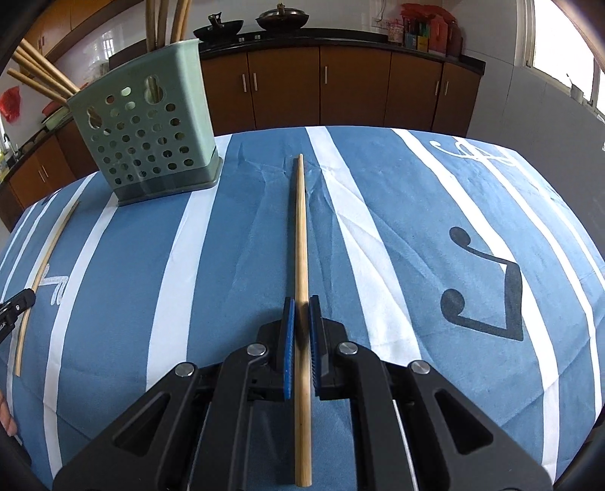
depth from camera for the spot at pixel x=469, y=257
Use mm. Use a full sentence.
From the look of it, the spot at pixel x=469, y=257 is 152 millimeters from the camera.

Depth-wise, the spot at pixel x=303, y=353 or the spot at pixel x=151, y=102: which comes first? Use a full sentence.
Of the spot at pixel x=303, y=353 and the spot at pixel x=151, y=102, the one in front from the camera's view is the spot at pixel x=303, y=353.

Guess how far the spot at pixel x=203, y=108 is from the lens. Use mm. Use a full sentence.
Looking through the camera, the spot at pixel x=203, y=108 is about 175 millimeters away.

